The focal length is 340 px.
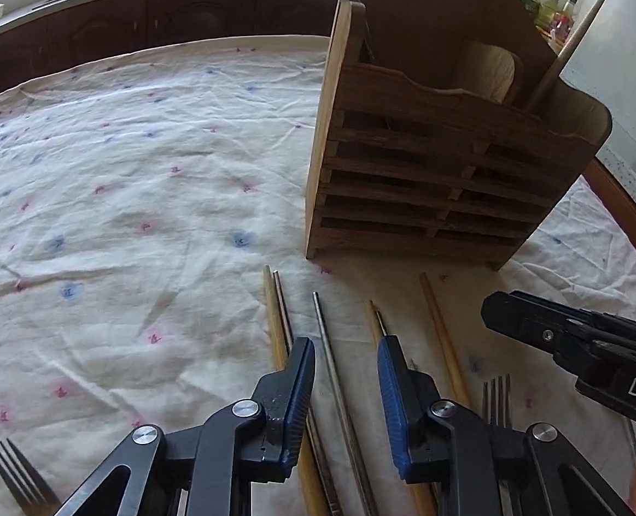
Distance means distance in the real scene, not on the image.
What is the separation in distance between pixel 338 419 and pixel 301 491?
3.9 cm

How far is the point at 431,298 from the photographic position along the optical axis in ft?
0.631

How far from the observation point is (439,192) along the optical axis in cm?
16.3

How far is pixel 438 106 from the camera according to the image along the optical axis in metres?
0.121

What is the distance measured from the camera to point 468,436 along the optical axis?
6.5 cm

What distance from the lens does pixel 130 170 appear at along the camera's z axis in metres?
0.219

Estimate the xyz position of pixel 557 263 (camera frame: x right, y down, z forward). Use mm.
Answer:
(203, 4, 235)

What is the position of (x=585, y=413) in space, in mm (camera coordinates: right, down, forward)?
(178, 106, 155)

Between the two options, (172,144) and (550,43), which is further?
(550,43)

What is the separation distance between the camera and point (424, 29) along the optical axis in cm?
14.3

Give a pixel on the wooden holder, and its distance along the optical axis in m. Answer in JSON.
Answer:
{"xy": [447, 165], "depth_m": 0.147}

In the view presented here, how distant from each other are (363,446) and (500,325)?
86 millimetres

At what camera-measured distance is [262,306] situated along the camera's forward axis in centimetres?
17.4

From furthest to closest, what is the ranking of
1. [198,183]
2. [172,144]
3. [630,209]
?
1. [630,209]
2. [172,144]
3. [198,183]

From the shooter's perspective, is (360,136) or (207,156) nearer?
(360,136)

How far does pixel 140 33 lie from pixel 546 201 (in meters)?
1.163

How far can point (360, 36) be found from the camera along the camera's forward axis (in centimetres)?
10.0

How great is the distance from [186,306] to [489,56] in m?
0.194
